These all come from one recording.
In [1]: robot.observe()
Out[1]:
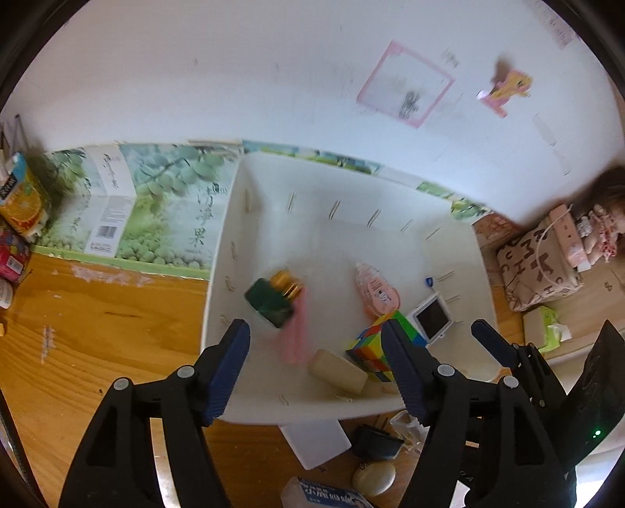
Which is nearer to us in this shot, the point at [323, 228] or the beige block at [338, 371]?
The beige block at [338, 371] is closer to the camera.
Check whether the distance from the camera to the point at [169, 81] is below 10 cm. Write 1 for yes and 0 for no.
0
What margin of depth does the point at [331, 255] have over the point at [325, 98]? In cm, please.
The point at [331, 255] is 12.6 cm farther back.
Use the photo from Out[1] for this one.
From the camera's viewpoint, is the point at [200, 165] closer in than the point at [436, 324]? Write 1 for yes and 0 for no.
1
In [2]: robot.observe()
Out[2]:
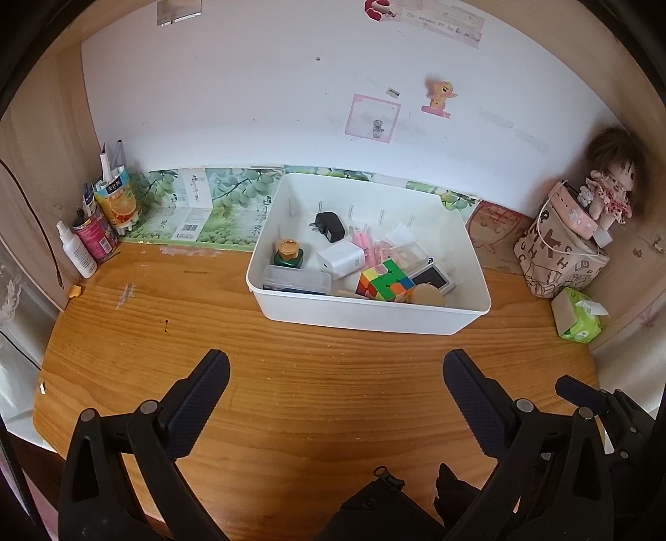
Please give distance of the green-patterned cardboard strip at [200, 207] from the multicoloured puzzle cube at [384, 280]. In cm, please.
roughly 40.0 cm
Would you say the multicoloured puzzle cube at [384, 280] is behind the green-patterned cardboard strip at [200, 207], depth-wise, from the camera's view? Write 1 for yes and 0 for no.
0
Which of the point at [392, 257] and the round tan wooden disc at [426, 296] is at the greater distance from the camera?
Farther: the point at [392, 257]
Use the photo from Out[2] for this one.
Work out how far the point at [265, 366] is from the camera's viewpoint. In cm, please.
The depth is 30.6 cm.
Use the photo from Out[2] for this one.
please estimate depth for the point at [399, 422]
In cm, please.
The point at [399, 422] sits about 27.8 cm away.
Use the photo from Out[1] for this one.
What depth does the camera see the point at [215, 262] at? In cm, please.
Maybe 16.8 cm.
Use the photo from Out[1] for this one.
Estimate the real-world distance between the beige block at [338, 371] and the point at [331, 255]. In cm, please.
Straight line: 14.6 cm.
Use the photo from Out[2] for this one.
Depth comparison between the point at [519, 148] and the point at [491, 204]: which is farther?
The farther one is the point at [491, 204].
